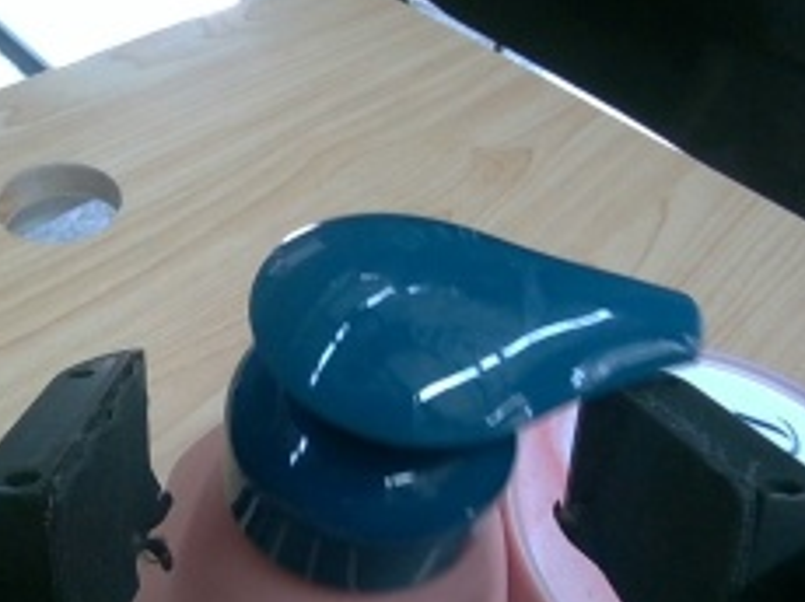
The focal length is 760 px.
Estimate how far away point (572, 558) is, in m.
0.150
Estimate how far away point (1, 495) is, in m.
0.069
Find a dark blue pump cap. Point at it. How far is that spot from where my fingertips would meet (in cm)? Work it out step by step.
Where the fingertips would meet: at (359, 436), depth ≈ 11.4 cm
Dark blue pump cap: at (358, 509), depth ≈ 7.7 cm
Ahead = object depth − fingertip depth = 7.7 − 11.4 = -3.7 cm
Right of the fingertips ≈ -0.3 cm
Down from the fingertips ≈ 0.5 cm
Distance = √(ahead² + right² + down²) = √((-3.7)² + (-0.3)² + 0.5²) = 3.7 cm
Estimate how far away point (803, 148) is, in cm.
102.6
